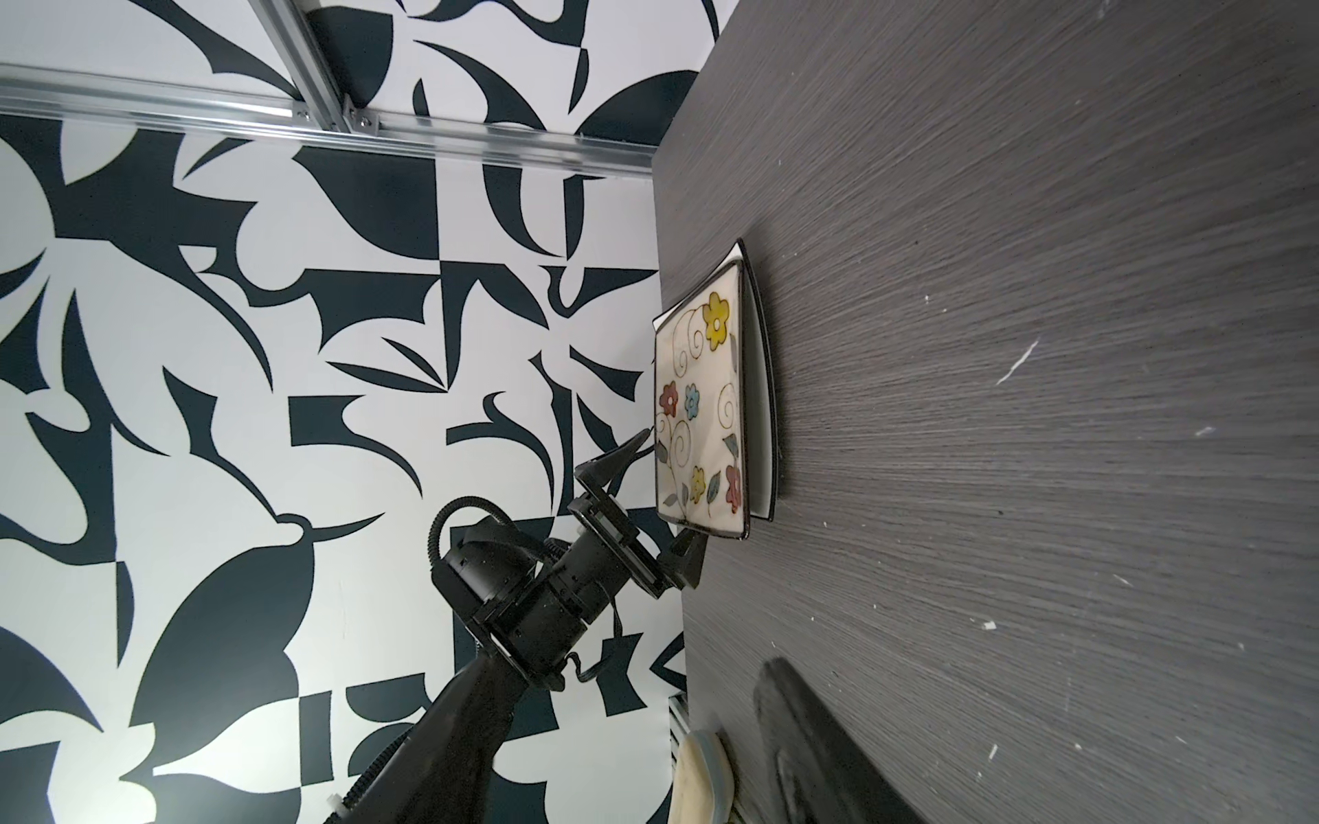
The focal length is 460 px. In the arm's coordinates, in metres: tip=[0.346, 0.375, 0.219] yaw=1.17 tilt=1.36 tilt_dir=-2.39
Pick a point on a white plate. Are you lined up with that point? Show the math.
White plate: pixel (762, 399)
Going straight down, the gripper lands at: (1262, 584)
Offset right in the picture ≈ -0.247 m
Offset up in the picture ≈ 0.047 m
Picture right, in the arm's axes = (cos(yaw), sin(yaw)) = (cos(1.17), sin(1.17)) = (0.390, 0.921)
Picture up, in the arm's axes = (-sin(yaw), cos(yaw)) = (-0.921, 0.390)
Move = offset right × picture right + offset up × picture up = -0.247 × (0.390, 0.921) + 0.047 × (-0.921, 0.390) = (-0.140, -0.209) m
Target = tip + move = (0.346, 0.375) + (-0.140, -0.209) = (0.206, 0.166) m
Length of the move = √((-0.140)² + (-0.209)²) = 0.252 m
Lined up (within 0.02 m)? 0.252 ≥ 0.02, so no
